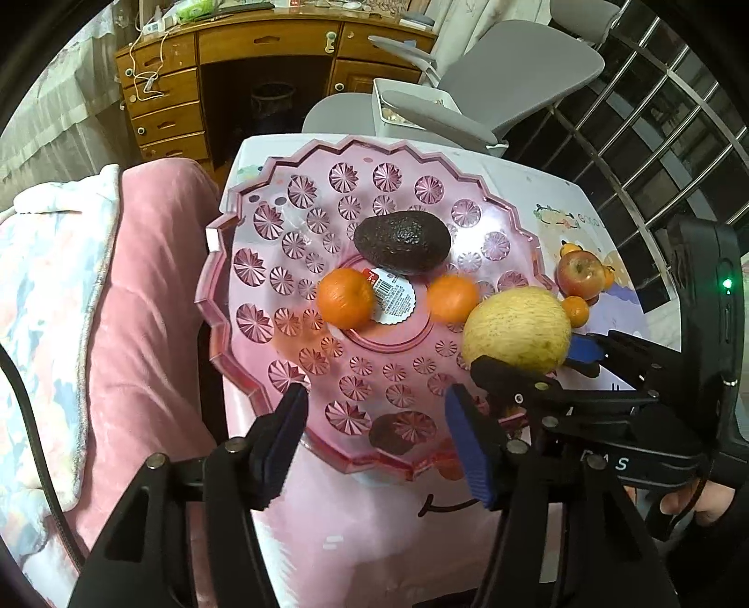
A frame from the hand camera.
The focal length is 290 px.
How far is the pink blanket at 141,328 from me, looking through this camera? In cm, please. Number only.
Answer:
31.2
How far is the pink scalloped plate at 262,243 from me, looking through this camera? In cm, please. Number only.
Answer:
20.0
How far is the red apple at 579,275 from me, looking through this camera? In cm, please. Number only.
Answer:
27.2
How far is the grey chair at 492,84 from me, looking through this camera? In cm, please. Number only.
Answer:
49.6
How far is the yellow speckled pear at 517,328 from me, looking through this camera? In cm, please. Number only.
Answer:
13.9
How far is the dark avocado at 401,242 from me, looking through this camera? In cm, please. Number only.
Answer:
22.0
